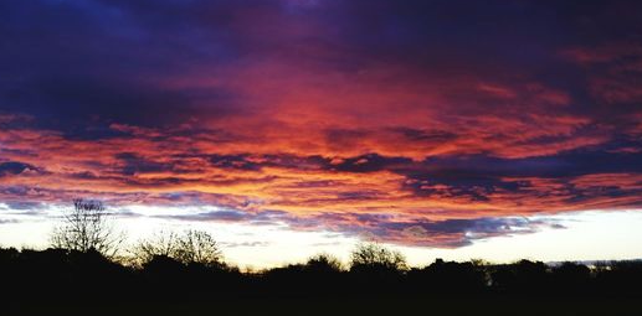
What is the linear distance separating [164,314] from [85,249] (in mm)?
34872

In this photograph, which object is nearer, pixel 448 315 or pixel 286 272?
pixel 448 315

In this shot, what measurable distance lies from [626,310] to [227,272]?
4918cm

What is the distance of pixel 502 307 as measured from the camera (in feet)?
169

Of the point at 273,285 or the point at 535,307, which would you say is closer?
the point at 535,307

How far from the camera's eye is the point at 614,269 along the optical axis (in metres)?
74.3

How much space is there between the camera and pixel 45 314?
39170 millimetres

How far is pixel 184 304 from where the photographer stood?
5746cm

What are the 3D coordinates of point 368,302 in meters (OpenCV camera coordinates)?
(5.16, 15.86, 59.73)

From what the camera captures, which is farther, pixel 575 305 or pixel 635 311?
pixel 575 305

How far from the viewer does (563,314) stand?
42676mm

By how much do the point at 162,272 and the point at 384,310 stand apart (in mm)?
35055

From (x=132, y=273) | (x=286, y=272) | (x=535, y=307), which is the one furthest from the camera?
(x=286, y=272)

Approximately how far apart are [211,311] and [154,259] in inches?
1213

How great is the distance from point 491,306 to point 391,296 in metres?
22.8

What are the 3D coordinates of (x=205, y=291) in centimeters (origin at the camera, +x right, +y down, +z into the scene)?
(-1476, 1717, 7051)

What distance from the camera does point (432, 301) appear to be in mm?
62312

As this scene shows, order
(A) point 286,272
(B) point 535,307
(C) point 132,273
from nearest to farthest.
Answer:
1. (B) point 535,307
2. (C) point 132,273
3. (A) point 286,272

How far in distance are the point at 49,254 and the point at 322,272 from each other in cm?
3678

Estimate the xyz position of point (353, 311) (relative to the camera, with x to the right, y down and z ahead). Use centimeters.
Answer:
(271, 1286, 4572)

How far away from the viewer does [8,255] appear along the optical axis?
54071 millimetres

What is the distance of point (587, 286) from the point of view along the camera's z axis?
7402 centimetres

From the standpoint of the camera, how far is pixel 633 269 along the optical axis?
7308 centimetres
